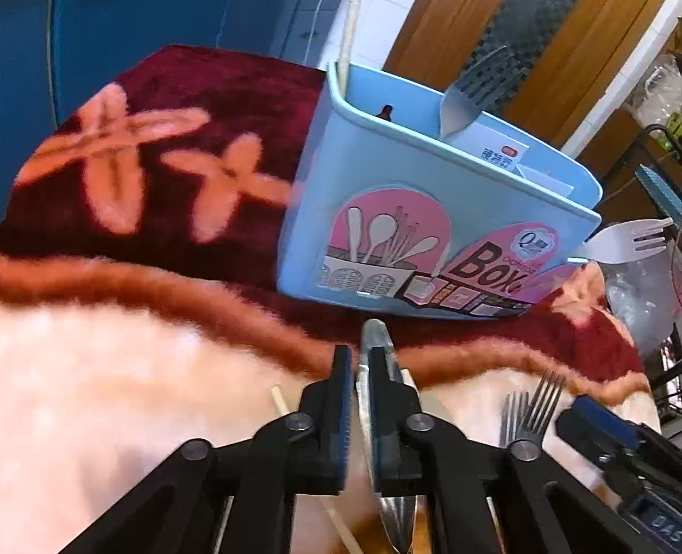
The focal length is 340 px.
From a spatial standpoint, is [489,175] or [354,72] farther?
[354,72]

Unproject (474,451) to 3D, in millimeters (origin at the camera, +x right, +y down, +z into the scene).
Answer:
(32, 43, 70)

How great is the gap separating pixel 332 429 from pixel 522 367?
0.170 meters

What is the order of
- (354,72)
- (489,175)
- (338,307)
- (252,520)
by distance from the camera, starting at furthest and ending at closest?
(338,307) → (354,72) → (489,175) → (252,520)

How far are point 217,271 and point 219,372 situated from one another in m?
0.060

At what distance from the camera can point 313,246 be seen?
0.485ft

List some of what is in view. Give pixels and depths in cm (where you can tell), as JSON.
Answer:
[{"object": "chopstick", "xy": [350, 10]}, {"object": "light blue utensil box", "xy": [424, 222], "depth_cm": 13.1}, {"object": "white plastic fork", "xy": [626, 241], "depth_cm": 15.6}, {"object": "metal spoon", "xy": [375, 332], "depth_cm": 13.3}, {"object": "metal fork", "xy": [459, 110], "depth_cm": 14.8}]

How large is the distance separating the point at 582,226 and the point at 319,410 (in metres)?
0.151

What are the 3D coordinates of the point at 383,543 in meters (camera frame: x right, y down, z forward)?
(0.016, 0.117, 0.113)

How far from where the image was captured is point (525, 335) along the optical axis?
0.212 metres

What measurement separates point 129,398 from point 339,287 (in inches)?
4.52

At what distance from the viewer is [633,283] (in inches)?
14.72

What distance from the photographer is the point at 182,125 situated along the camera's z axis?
0.729 ft

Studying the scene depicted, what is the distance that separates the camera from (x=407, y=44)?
108.0 centimetres

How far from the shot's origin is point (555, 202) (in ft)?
0.400

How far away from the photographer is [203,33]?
23.60 inches

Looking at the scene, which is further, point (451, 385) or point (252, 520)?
point (451, 385)

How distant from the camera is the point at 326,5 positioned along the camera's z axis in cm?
100.1
